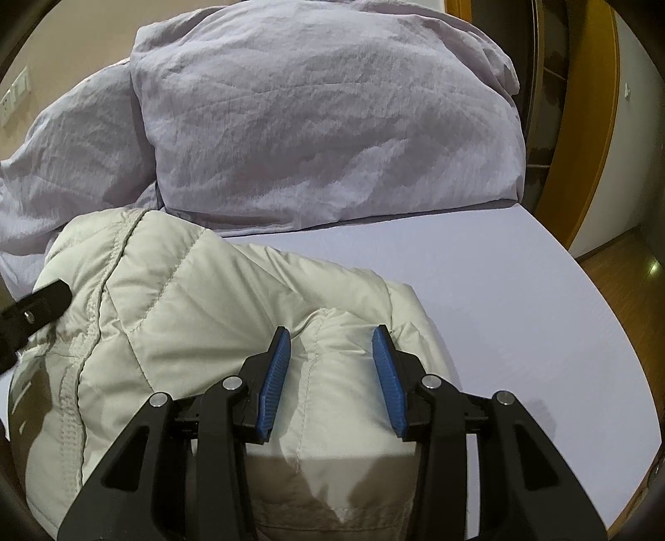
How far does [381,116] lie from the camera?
23.7cm

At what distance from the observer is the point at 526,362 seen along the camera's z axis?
162mm

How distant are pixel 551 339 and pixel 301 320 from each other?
0.226m

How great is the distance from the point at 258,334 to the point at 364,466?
0.275ft

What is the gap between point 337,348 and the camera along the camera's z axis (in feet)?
0.411

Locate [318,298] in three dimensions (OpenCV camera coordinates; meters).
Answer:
(-0.009, 0.017, 0.159)

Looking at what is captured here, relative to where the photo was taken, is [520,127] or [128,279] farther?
[520,127]

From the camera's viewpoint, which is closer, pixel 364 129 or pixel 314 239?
pixel 364 129

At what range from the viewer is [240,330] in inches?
4.99

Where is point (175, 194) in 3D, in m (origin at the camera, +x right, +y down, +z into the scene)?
(-0.206, -0.100, 0.278)

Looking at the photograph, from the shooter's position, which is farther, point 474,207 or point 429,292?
point 474,207

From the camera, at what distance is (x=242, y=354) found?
0.405ft

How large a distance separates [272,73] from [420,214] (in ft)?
0.796

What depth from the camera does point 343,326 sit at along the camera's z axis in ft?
0.437

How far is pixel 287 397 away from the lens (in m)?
0.105

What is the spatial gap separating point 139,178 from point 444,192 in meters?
0.443

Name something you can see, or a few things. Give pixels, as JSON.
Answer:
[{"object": "jacket", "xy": [187, 291]}, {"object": "wooden floor", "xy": [624, 266]}]

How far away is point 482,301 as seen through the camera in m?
0.211
